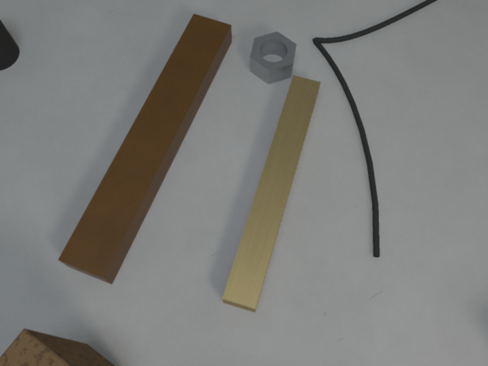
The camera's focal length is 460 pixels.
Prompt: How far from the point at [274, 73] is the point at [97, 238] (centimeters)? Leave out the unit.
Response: 17.1

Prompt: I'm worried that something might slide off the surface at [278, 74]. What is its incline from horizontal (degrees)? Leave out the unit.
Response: 90

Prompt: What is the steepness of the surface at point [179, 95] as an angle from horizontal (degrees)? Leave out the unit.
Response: 0

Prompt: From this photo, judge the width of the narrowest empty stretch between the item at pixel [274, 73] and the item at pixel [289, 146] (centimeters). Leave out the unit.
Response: 0.8

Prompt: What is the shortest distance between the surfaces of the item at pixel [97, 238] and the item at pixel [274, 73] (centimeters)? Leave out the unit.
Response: 2.0

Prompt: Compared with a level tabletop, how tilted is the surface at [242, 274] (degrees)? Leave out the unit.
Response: 0

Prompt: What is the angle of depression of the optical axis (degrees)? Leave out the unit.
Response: 67

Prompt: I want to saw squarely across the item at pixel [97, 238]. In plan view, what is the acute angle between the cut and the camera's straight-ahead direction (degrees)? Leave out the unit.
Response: 69

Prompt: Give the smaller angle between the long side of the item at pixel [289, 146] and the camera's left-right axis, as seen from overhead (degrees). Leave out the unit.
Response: 73

